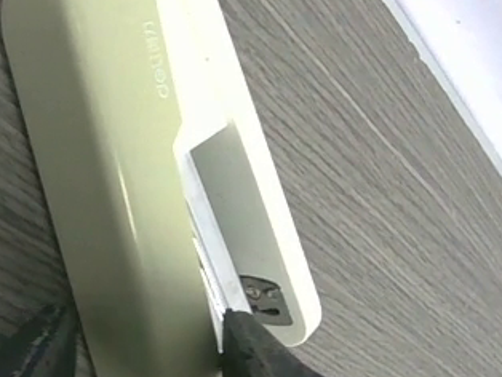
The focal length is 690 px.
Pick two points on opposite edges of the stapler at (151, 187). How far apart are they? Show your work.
True span ~ 5.4 cm
Edge pixels: (53, 220), (268, 148)
Apparent span = sqrt((268 - 53)**2 + (220 - 148)**2) = 227 px
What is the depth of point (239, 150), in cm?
15.9
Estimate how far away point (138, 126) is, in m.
0.140
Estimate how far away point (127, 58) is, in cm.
13.8
